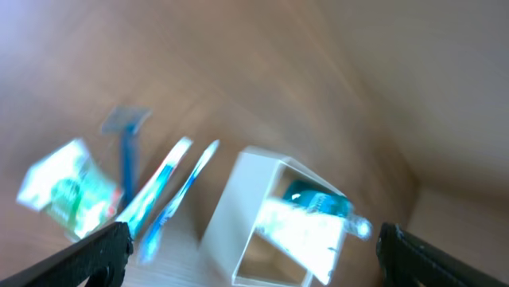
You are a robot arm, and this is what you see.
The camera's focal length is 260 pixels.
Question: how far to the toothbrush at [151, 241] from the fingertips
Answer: I'd put it at 0.342 meters.

